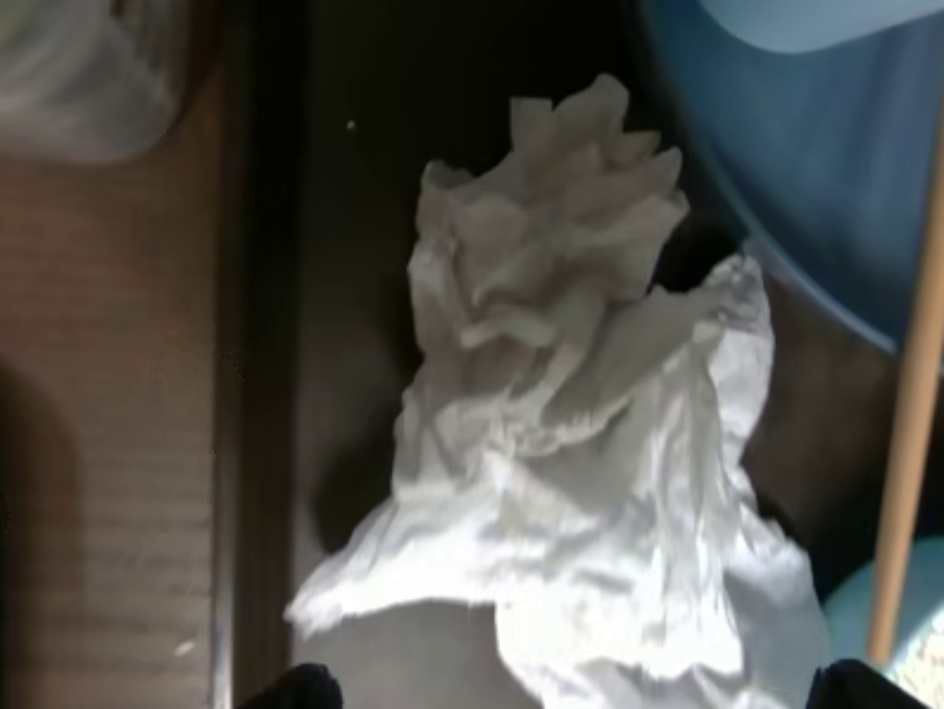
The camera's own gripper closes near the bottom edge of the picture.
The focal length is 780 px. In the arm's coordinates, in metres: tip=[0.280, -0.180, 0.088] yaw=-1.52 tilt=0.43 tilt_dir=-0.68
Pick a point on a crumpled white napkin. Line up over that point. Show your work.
Crumpled white napkin: pixel (581, 477)
Spot straight below the gripper: (477, 560)
Gap right in the picture ≈ 0.021 m
Gap up in the picture ≈ 0.016 m
Picture right, in the arm's axes = (cos(yaw), sin(yaw)) = (cos(-1.52), sin(-1.52)) = (0.051, -0.999)
Picture up, in the arm's axes = (-sin(yaw), cos(yaw)) = (0.999, 0.051)
Move = gap right × picture right + gap up × picture up = 0.021 × (0.051, -0.999) + 0.016 × (0.999, 0.051) = (0.017, -0.020) m
Target = tip + move = (0.280, -0.180) + (0.017, -0.020) = (0.297, -0.200) m
Distance to move = √(0.017² + (-0.020)²) = 0.026 m
Lined up before moving (within 0.02 m)? 0.026 ≥ 0.02, so no
